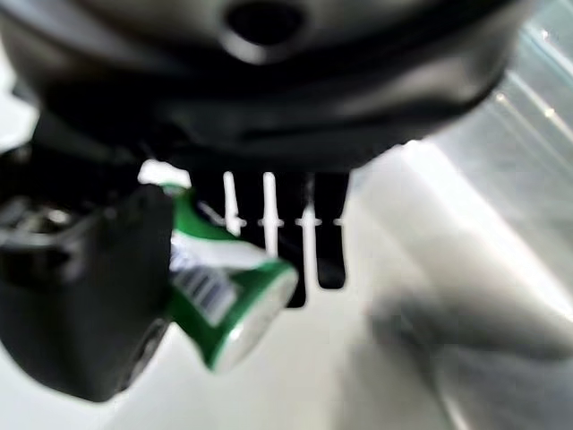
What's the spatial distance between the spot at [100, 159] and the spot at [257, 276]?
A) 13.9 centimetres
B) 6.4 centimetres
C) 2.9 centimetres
B
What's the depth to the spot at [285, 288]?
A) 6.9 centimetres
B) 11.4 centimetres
B
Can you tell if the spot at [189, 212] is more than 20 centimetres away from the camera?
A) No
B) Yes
A
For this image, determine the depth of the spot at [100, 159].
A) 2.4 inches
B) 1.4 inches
A
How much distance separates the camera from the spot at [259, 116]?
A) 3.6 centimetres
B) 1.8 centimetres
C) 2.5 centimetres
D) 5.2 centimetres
D
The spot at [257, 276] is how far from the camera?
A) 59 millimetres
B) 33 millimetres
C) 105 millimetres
C
